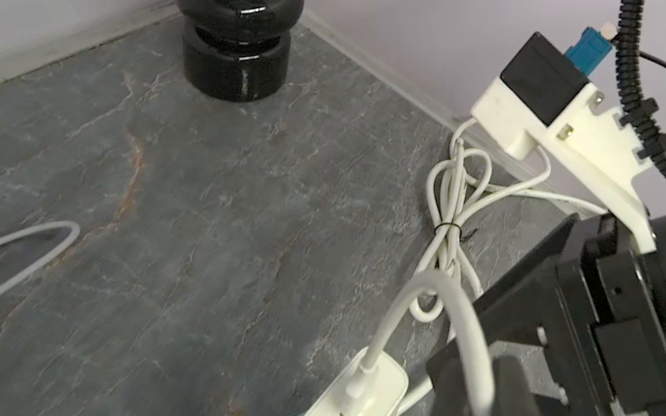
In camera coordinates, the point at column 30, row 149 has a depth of 16.5 in.
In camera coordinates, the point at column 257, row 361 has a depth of 14.0 in.
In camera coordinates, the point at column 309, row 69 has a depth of 20.3 in.
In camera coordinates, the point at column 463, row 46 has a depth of 19.3 in.
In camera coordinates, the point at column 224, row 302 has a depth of 14.8 in.
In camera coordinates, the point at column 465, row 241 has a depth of 16.6 in.
